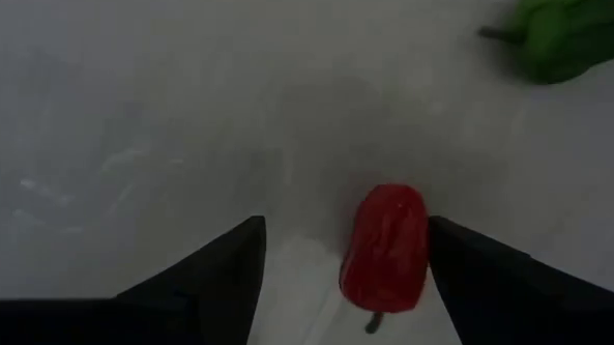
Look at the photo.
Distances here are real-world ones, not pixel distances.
So how far is the spot at (22, 198) from the spot at (408, 209)? A rough figure will do. Reply in plain English.
roughly 15 cm
Where in the image can you see the small red pepper? It may not be in the frame, in which case answer 'None'.
(387, 246)
